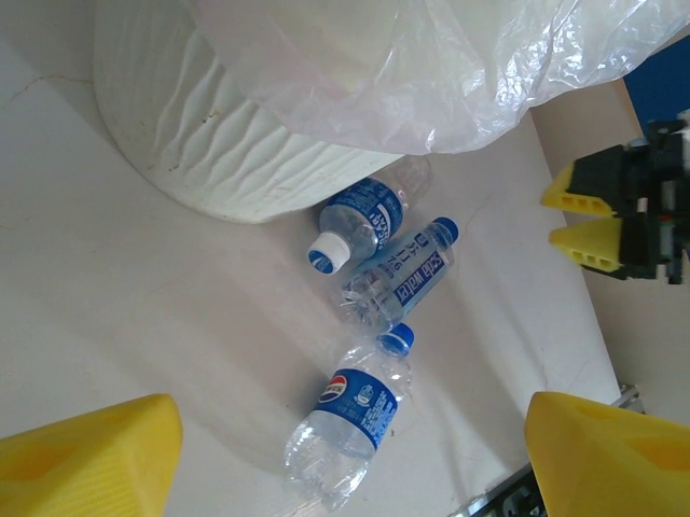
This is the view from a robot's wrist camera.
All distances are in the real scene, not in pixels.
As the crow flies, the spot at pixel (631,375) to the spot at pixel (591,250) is 18.5 inches.
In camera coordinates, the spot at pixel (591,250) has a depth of 14.3 inches.
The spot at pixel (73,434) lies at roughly 2.9 inches from the camera.
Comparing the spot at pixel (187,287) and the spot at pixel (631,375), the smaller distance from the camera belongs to the spot at pixel (187,287).
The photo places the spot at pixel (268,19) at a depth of 5.7 inches.
